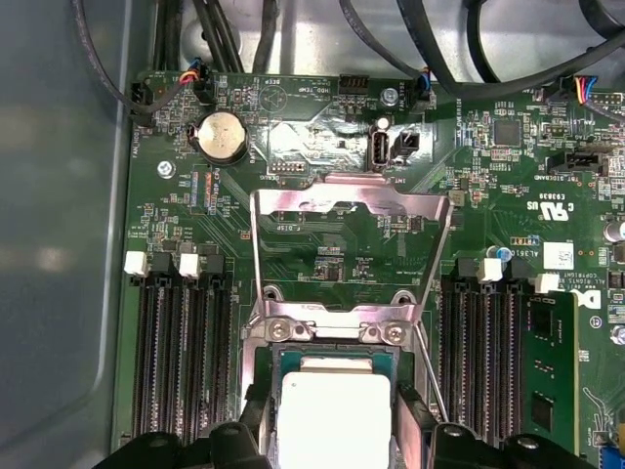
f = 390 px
Operator: What's the as-the-crow-flies distance from point (207, 340) to the cpu cover @ (342, 194)?
Robot: 3.3 inches.
Operator: What's the as-the-crow-flies distance from point (600, 341) to point (328, 443)?
Robot: 4.8 inches.
Operator: please estimate depth for the cpu cover @ (342, 194)
Robot: 4.6 inches.
Operator: Camera distance of point (361, 347)?
Robot: 6.1 inches.
